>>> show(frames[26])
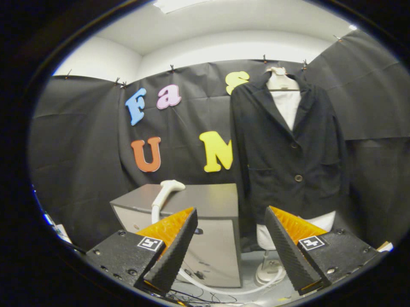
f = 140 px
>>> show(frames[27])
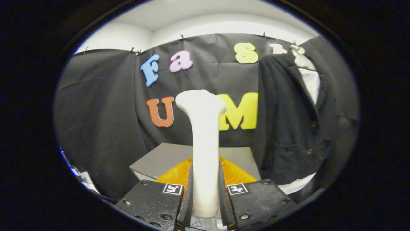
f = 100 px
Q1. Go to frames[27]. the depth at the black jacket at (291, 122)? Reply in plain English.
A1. It's about 9.9 inches away.

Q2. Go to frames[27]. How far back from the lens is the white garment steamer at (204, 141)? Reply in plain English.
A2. The white garment steamer at (204, 141) sits about 4.4 inches away.

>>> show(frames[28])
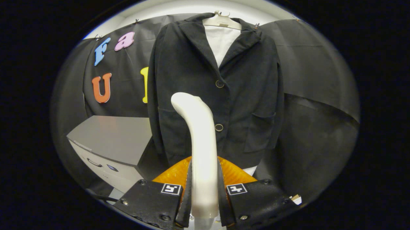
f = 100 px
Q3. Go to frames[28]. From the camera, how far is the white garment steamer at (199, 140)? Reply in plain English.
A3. Maybe 4.4 inches.

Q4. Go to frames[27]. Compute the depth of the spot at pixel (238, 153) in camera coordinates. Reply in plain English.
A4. The camera is 18.0 inches from the spot at pixel (238, 153).

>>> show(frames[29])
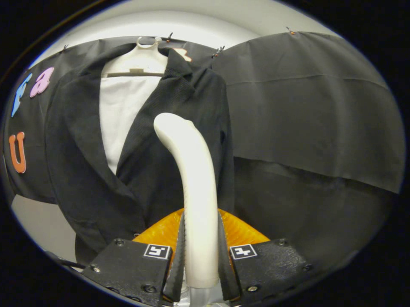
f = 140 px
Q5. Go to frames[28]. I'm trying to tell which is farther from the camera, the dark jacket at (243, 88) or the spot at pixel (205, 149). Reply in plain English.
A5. The dark jacket at (243, 88) lies farther out.

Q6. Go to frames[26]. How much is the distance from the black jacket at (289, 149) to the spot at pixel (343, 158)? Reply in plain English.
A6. It comes to 9.3 inches.

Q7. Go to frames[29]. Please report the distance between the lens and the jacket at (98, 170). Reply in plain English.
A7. Looks like 6.4 inches.

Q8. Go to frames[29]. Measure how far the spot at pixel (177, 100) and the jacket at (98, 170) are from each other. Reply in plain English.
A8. That's roughly 7.2 inches.

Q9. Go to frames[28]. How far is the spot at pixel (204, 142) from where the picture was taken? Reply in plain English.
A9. The depth is 4.4 inches.

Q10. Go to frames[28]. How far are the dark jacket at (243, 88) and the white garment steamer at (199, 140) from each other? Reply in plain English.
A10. About 7.7 inches.

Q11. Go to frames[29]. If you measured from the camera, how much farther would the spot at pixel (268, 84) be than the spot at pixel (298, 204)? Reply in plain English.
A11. Looks like 2.6 inches.

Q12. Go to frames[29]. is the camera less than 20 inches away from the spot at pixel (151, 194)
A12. Yep

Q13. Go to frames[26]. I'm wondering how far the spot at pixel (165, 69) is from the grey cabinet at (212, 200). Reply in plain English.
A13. roughly 49.4 inches

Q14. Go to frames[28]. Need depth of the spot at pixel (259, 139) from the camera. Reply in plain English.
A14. Its depth is about 10.9 inches.

